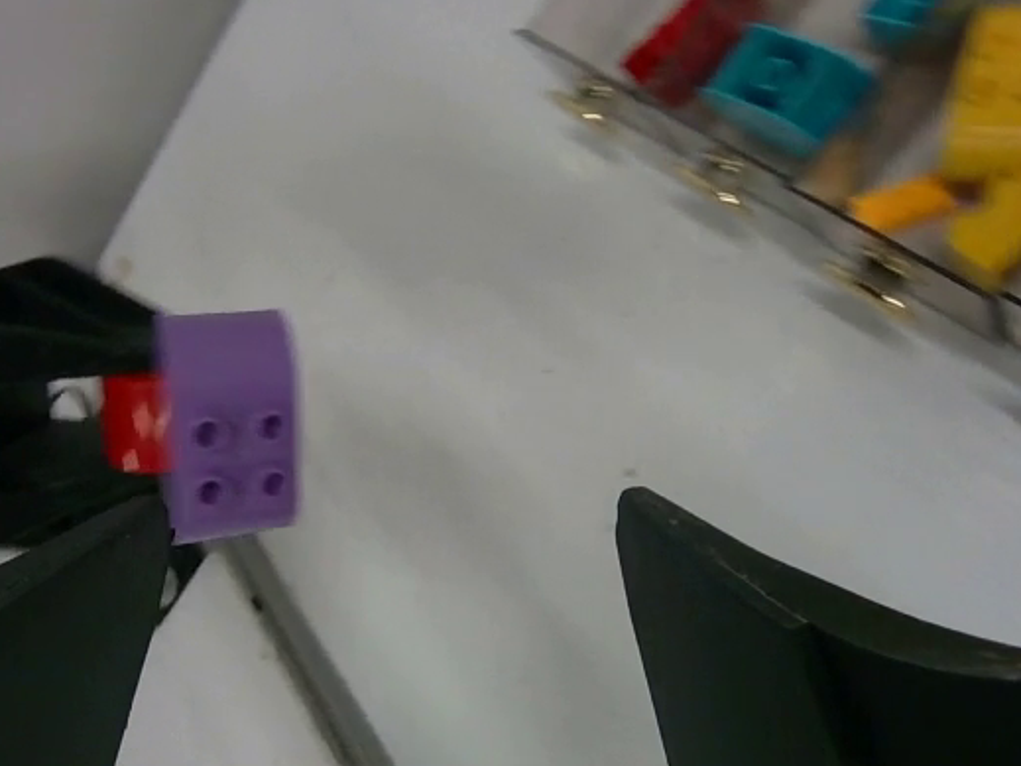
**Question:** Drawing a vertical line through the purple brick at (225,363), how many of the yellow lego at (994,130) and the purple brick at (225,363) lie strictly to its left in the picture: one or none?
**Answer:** none

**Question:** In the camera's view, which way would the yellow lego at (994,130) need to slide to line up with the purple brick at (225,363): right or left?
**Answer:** left

